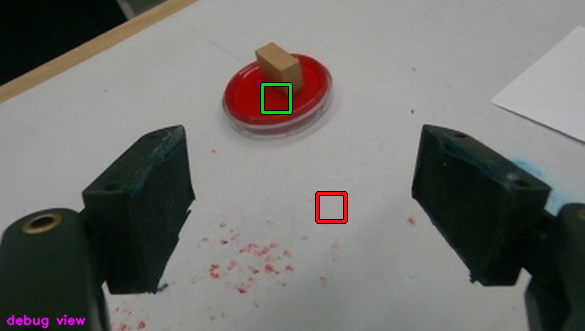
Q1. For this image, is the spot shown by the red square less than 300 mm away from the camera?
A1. Yes.

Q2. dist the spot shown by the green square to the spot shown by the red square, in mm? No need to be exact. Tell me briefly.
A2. 92 mm or so.

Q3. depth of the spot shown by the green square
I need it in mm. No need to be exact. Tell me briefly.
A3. Depth: 240 mm.

